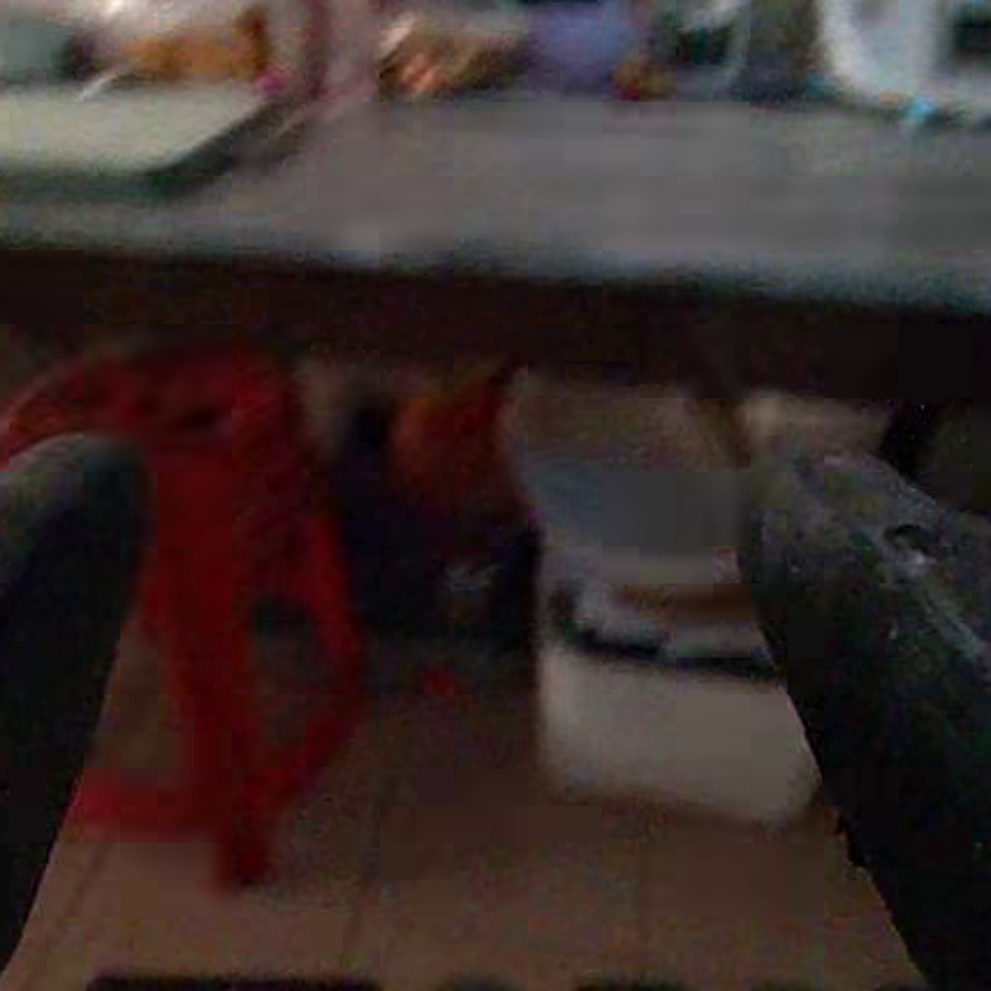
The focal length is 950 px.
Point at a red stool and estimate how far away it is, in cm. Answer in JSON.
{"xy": [244, 529], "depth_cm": 83.6}
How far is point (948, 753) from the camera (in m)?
0.066
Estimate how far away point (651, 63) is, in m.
0.965
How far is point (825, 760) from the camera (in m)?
0.083
